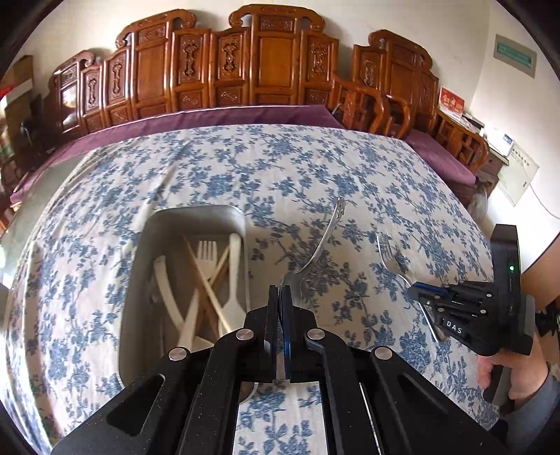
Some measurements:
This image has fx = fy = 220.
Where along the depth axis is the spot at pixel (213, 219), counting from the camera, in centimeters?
Roughly 25.4 cm.
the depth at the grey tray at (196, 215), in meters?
Roughly 0.248 m.
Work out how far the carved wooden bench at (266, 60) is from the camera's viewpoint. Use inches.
Roughly 33.6 in.
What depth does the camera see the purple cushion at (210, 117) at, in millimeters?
Roughly 846 mm.
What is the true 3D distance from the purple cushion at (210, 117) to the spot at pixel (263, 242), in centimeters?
Roughly 84.9 cm.
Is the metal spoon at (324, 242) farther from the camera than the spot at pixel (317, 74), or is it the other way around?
The spot at pixel (317, 74).
